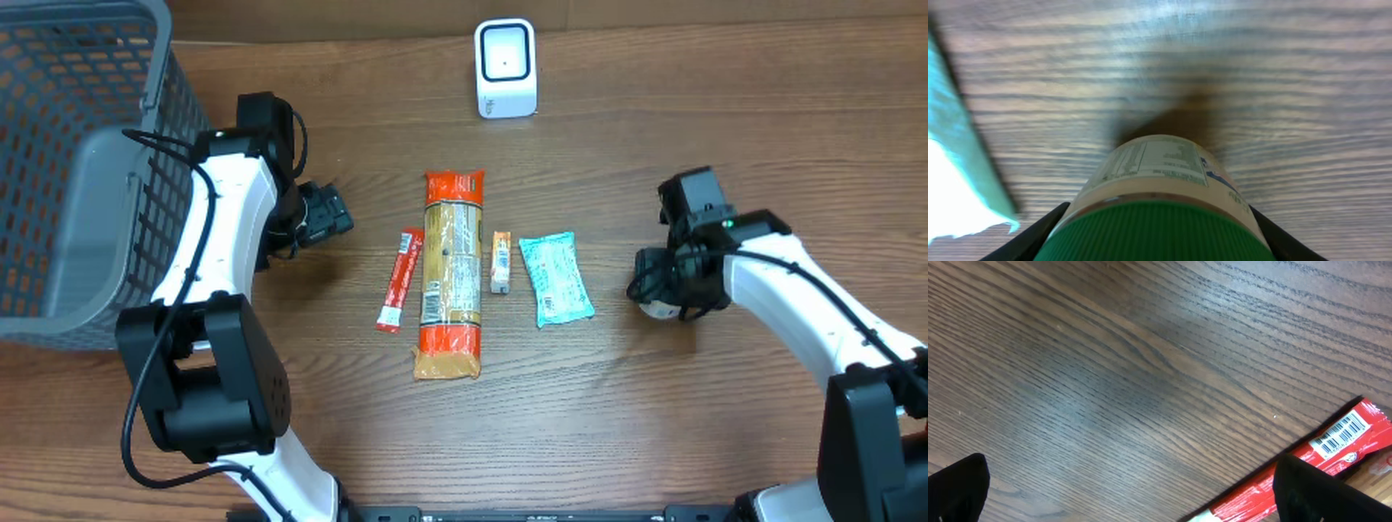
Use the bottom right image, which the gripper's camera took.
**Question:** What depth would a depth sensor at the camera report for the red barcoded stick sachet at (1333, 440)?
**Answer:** 171 mm

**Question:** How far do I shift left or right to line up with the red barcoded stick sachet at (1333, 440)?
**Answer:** Right: 133 mm

